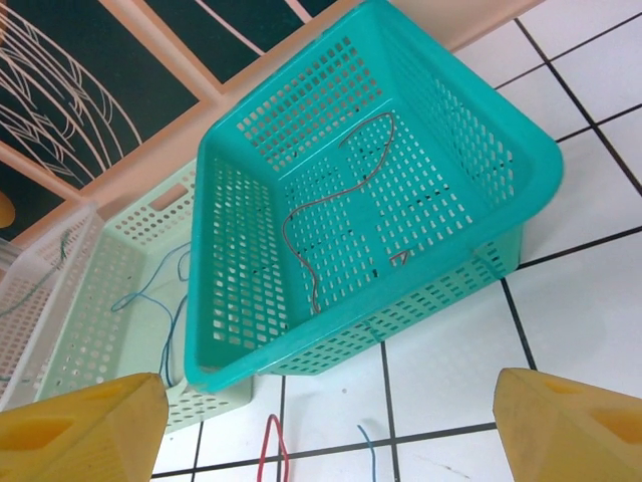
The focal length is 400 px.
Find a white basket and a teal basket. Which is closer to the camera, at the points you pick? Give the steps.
White basket: at (27, 351), depth ≈ 45.4 cm
Teal basket: at (397, 248), depth ≈ 35.4 cm
Compare the depths: 35.4 < 45.4
Closer: teal basket
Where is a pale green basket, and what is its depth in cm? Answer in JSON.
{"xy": [103, 345], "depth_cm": 51.8}
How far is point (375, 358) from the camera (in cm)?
31.0
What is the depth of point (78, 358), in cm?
48.4
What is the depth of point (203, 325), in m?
0.29
